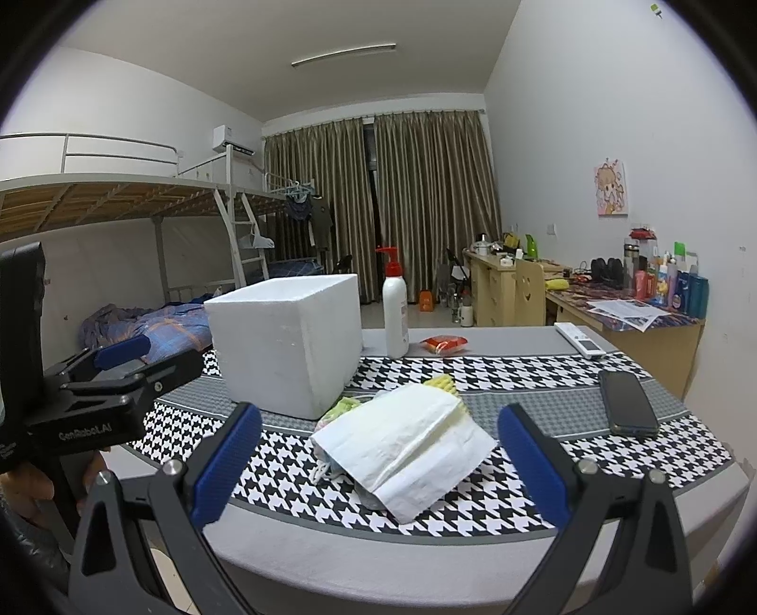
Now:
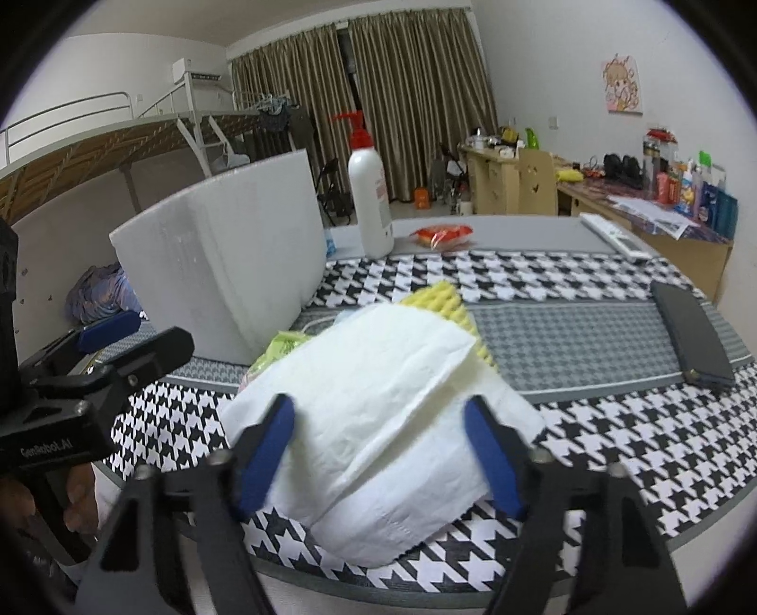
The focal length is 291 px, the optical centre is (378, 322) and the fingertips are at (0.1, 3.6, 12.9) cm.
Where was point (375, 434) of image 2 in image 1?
[411, 441]
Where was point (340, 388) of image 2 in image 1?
[392, 421]
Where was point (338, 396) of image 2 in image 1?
[392, 424]
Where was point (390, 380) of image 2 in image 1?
[420, 416]
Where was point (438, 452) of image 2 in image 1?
[441, 452]
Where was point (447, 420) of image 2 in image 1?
[445, 438]
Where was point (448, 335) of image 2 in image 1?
[447, 398]
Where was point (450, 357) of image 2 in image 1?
[447, 408]
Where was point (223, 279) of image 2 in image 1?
[310, 360]
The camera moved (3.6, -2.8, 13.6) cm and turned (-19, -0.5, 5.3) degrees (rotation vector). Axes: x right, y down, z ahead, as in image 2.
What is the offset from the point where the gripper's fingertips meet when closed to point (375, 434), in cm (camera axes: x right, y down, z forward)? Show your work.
Match in image 1: (411, 441)
Lens distortion: too large to triangulate
Depth: about 11.1 cm
Right of the camera: about -0.1 cm
Down from the camera: about 4.5 cm
From the fingertips = (right, down, depth) - fingertips = (-0.1, 4.5, 11.1) - (0.1, 3.6, 12.9) = (-0.2, 0.9, -1.8) cm
Between the fingers? yes
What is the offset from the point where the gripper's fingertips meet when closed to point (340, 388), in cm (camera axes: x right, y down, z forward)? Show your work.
Match in image 1: (392, 421)
Lens distortion: too large to triangulate
Depth: about 12.2 cm
Right of the camera = (x - centre x) * depth / focal length = (340 - 378) * 12.2 / 291 = -1.6 cm
Down from the camera = (y - centre y) * depth / focal length = (388 - 322) * 12.2 / 291 = 2.8 cm
From the fingertips = (right, down, depth) - fingertips = (-1.6, 2.8, 12.2) - (0.1, 3.6, 12.9) = (-1.7, -0.8, -0.7) cm
Between the fingers? yes
